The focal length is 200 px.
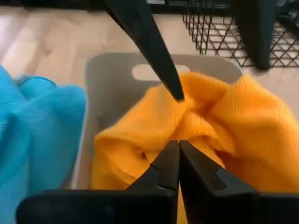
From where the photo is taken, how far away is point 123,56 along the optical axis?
171 mm

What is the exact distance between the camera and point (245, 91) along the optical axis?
130 millimetres

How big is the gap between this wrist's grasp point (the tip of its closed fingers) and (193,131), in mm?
23

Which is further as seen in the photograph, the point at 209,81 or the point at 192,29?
the point at 192,29

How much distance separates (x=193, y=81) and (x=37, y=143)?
12.8 cm

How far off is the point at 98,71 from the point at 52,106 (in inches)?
2.08

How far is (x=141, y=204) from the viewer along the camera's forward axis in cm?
3.5

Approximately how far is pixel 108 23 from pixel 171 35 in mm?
121

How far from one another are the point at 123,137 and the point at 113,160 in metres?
0.016

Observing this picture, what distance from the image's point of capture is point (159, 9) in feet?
1.406

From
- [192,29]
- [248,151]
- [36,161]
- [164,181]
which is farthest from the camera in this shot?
[192,29]

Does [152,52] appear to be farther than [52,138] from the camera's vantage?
No

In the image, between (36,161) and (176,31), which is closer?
(36,161)

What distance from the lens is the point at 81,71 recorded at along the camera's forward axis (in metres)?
0.287

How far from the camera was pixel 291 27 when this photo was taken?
422mm

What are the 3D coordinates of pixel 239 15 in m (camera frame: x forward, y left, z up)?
(0.103, -0.048, 0.051)

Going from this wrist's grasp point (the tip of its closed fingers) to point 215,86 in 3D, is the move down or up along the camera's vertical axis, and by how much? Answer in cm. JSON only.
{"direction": "up", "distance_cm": 3.7}

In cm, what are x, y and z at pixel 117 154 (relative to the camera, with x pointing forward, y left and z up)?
(13.1, 2.0, -2.7)

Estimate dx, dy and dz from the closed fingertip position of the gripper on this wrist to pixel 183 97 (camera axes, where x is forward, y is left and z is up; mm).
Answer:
(-6, 0, 26)

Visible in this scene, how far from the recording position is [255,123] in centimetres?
12.2

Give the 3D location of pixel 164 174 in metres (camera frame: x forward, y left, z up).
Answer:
(0.066, -0.005, -0.021)

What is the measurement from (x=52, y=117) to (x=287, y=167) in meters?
0.179

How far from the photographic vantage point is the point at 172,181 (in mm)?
62

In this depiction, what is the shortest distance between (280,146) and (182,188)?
67mm

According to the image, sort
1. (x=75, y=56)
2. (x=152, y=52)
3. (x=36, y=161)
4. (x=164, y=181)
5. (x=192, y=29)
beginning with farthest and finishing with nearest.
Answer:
(x=192, y=29) → (x=75, y=56) → (x=36, y=161) → (x=152, y=52) → (x=164, y=181)

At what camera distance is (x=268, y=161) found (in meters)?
0.119

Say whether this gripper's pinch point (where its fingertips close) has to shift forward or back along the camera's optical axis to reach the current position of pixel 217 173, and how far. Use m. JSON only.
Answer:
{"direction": "back", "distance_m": 0.041}
